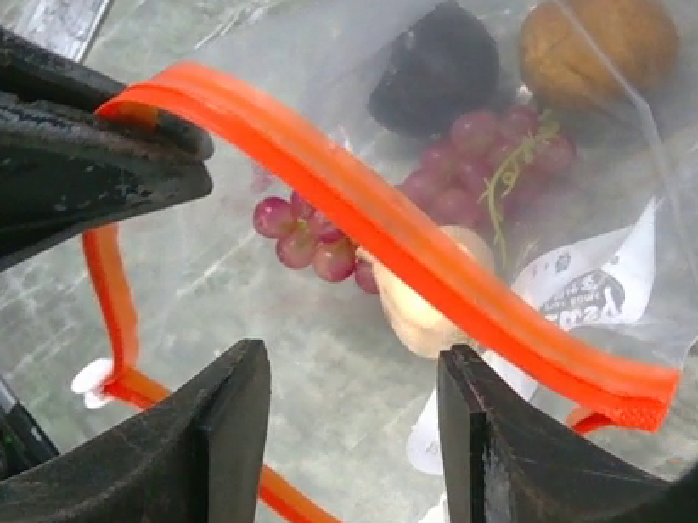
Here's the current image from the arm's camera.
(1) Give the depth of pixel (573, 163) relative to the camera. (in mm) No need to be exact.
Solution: 332
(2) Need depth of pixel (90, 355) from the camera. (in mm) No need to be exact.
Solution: 458
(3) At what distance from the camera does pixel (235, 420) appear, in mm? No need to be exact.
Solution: 116
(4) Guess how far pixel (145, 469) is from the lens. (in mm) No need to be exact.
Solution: 83
